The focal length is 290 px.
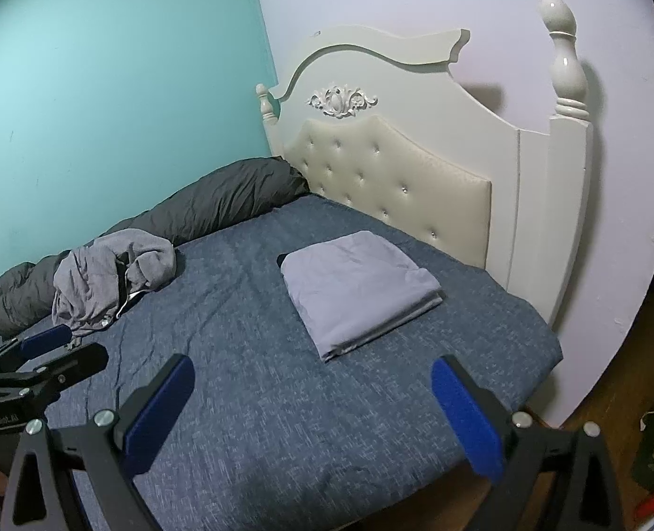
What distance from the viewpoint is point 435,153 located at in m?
0.586

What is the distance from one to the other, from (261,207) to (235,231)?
0.152 metres

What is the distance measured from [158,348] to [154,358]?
0.035 meters

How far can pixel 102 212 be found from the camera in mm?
1139

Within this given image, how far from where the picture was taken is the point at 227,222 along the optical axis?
1.139 metres

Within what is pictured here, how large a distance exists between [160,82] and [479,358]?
164.7 centimetres

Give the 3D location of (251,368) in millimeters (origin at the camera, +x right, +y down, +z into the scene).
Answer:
(-146, 199, 521)

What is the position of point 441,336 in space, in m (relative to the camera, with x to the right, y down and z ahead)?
(0.202, 0.123, 0.470)

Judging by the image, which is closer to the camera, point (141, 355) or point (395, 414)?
point (395, 414)

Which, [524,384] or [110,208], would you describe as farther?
[110,208]

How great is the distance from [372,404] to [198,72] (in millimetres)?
1576

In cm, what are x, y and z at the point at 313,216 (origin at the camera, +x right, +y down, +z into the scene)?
(-4.9, -18.0, 103.8)

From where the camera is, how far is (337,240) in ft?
2.411

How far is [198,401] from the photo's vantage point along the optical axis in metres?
0.461

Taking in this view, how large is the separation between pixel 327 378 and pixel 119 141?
1.440 m

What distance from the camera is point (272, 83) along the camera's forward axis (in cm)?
133.5

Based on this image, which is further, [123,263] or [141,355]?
[123,263]

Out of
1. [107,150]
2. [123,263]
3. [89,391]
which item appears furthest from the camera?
[107,150]

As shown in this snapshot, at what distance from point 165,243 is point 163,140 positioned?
0.653 metres

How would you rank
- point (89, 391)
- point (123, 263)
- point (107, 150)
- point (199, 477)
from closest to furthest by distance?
point (199, 477) → point (89, 391) → point (123, 263) → point (107, 150)

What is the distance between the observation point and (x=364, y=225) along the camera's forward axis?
872 millimetres

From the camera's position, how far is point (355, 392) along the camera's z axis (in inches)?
16.79

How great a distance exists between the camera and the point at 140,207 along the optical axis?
1.247 metres
